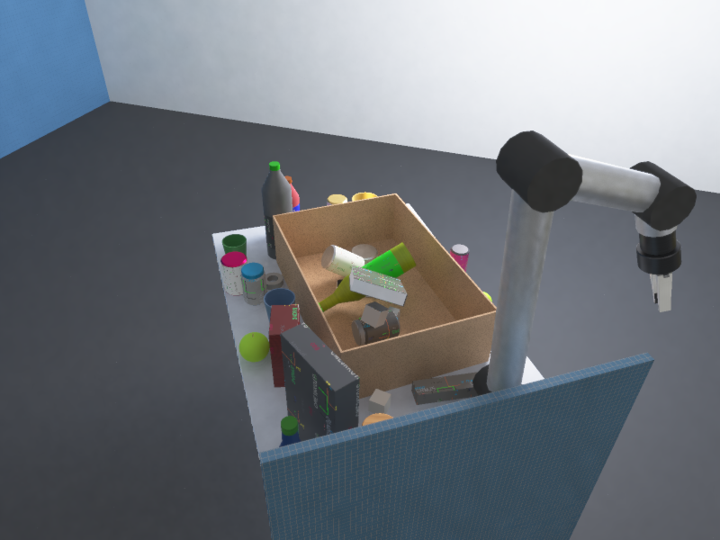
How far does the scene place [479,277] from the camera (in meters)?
2.874

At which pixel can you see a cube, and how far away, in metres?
(380, 401), 1.278 metres

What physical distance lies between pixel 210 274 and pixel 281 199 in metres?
1.344

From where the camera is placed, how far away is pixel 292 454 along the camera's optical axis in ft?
2.839

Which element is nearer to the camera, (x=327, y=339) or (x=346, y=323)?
(x=327, y=339)

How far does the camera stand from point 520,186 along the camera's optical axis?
86.0cm

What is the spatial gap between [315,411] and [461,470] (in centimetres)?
29.6

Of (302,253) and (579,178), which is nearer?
(579,178)

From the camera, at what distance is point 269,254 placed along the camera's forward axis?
69.96 inches

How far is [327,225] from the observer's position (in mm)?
1748

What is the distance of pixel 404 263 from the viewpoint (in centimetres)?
152.3

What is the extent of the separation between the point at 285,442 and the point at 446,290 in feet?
2.377

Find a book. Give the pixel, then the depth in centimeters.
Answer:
[377, 285], 132.8 centimeters

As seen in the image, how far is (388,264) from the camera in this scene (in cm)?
152.1

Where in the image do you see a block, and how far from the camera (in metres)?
(374, 314), 1.394 metres

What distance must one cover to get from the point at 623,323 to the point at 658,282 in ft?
5.330

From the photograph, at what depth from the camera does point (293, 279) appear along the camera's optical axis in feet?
5.093

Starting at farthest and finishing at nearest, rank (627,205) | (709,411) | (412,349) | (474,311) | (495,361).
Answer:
(709,411) > (474,311) > (412,349) > (495,361) > (627,205)

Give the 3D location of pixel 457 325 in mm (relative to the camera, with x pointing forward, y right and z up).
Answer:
(1309, 227, -129)

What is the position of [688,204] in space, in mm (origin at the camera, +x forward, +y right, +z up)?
(1023, 598, 119)
